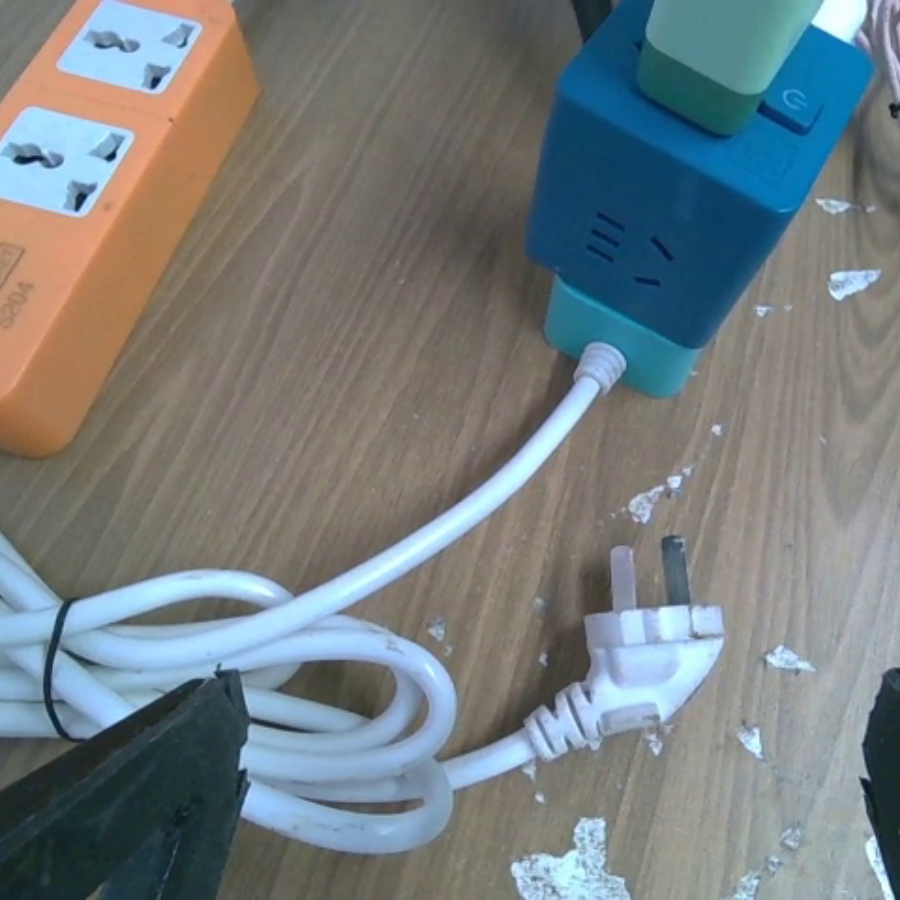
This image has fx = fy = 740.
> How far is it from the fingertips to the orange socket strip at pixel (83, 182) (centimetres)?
about 20.8 centimetres
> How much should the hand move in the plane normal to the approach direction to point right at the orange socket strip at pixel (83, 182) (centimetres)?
left 13.4 centimetres, then up 5.3 centimetres
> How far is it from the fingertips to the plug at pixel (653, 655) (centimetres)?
about 8.3 centimetres
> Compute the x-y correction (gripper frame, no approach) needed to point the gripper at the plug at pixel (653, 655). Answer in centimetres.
right 2.4 centimetres, then down 4.5 centimetres
